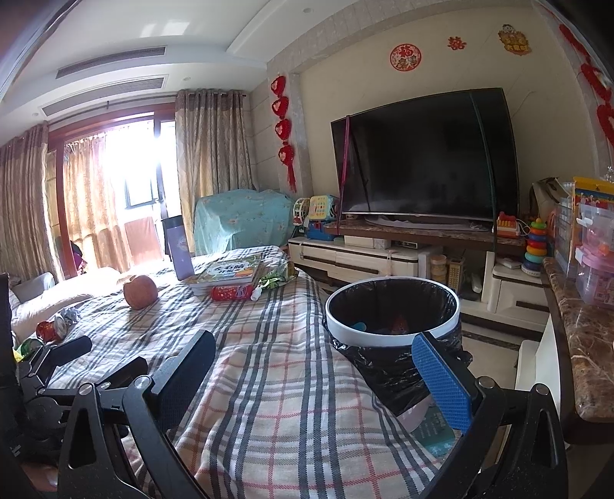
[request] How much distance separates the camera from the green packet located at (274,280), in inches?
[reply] 18.8 inches
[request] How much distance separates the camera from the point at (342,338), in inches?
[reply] 11.1 inches
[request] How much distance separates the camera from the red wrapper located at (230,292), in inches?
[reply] 18.1 inches
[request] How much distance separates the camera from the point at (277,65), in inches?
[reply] 71.4 inches
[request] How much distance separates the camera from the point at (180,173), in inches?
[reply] 85.5 inches
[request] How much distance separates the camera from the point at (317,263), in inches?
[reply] 69.5 inches
